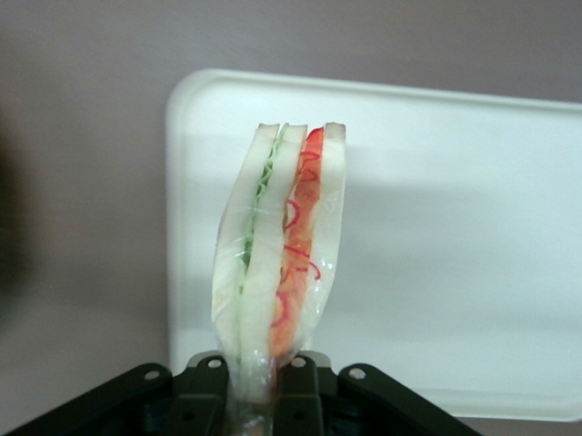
[INFO] estimated depth of the spot at (116, 407): 9.5 cm
[INFO] pixel of the sandwich: (280, 263)
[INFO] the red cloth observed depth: no red cloth visible
